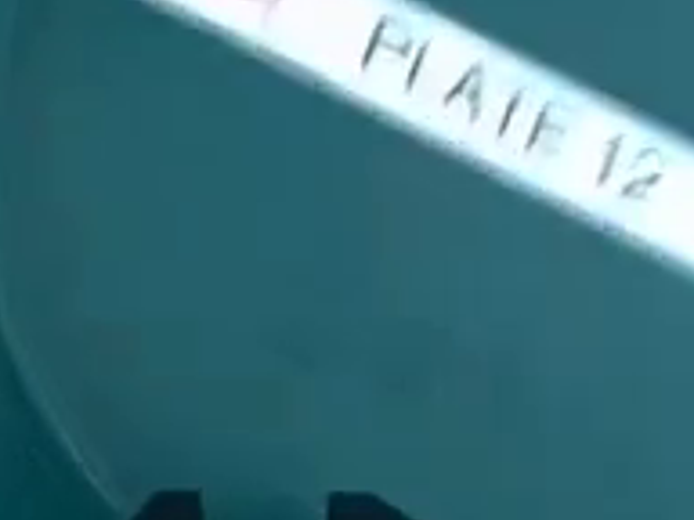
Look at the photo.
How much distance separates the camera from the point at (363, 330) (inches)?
The point at (363, 330) has a depth from the camera of 5.4 in.
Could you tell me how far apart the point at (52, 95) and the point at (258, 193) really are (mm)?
From the point at (52, 95) to the point at (258, 193) it is 26 mm.
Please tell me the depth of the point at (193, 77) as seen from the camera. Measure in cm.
The point at (193, 77) appears at a camera distance of 13.6 cm.
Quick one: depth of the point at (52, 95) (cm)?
Looking through the camera, the point at (52, 95) is about 12.9 cm away.
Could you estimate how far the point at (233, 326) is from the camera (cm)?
The point at (233, 326) is at a depth of 13.1 cm.
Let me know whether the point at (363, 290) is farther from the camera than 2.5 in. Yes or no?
yes
